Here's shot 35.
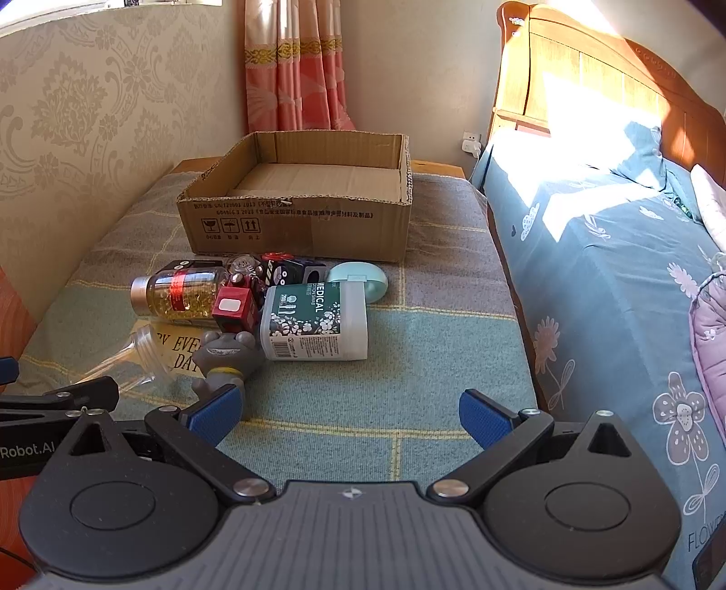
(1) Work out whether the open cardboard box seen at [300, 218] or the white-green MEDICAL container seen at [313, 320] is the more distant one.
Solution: The open cardboard box.
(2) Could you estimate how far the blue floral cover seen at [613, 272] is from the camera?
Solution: 54.5cm.
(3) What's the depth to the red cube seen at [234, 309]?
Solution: 25.8cm.
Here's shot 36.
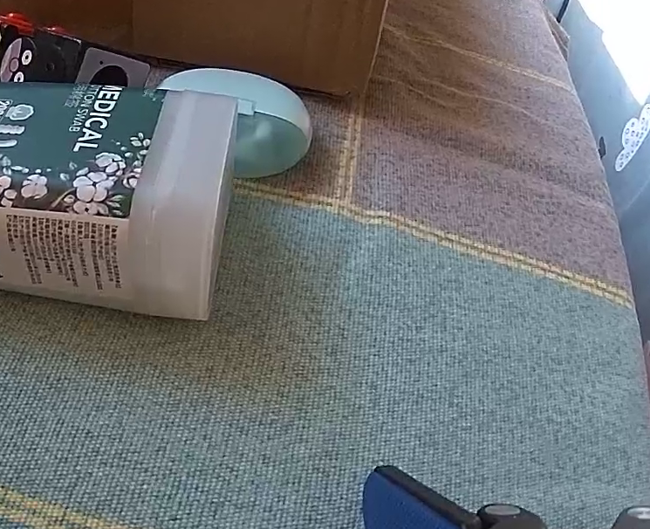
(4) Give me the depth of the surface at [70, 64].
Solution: 19.1cm.
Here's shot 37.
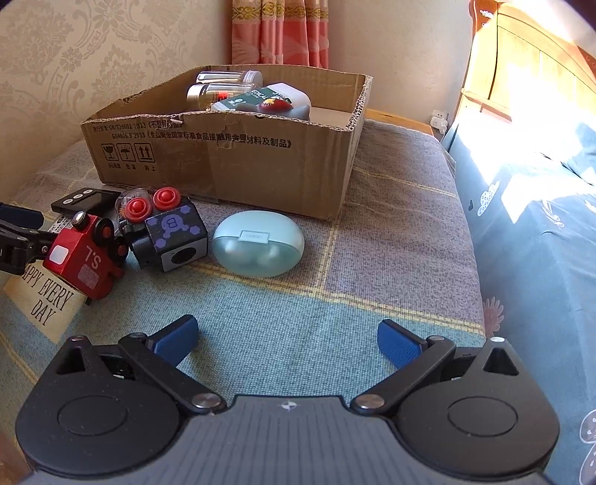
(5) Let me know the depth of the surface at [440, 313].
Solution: 15.9cm.
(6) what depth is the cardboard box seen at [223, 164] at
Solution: 19.0cm.
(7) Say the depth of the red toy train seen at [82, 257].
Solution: 13.0cm.
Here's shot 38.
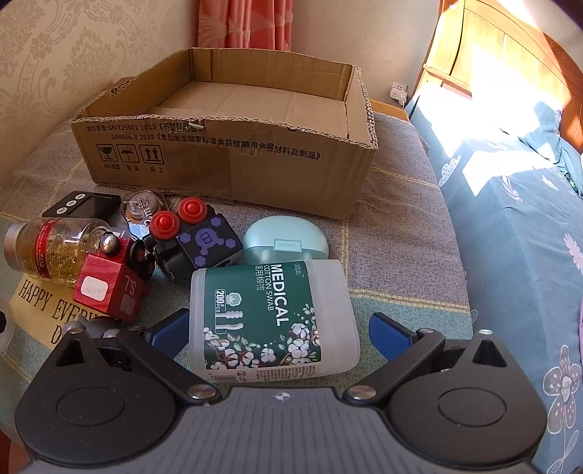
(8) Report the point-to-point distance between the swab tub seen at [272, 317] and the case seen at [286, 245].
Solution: 7.1cm.
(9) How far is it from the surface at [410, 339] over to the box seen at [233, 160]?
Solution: 15.8cm.
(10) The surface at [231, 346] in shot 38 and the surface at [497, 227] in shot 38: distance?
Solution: 65.9cm.
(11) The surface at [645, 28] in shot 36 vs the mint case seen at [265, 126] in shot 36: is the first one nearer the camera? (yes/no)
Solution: No.
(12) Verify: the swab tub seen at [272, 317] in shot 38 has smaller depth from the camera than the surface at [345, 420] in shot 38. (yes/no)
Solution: No.
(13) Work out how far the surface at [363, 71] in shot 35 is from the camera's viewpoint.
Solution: 121.6cm.
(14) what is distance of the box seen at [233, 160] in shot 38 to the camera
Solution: 18.4cm.
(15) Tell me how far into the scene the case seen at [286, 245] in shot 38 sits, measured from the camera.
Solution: 17.8cm.
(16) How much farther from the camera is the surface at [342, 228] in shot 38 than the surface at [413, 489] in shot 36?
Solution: 10.4cm.
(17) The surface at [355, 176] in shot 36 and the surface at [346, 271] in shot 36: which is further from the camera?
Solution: The surface at [355, 176] in shot 36.
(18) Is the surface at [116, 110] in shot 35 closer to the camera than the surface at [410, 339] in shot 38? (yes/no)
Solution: No.
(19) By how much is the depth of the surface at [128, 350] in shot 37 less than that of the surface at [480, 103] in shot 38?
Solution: 79.1cm.
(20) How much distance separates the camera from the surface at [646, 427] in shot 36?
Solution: 19.4cm.
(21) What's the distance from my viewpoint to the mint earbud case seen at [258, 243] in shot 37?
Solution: 16.5cm.
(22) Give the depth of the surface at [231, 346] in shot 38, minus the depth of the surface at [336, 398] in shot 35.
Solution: -15.1cm.
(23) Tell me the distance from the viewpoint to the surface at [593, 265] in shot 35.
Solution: 57.9cm.
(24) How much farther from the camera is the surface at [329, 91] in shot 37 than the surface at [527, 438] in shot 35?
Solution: 27.0cm.
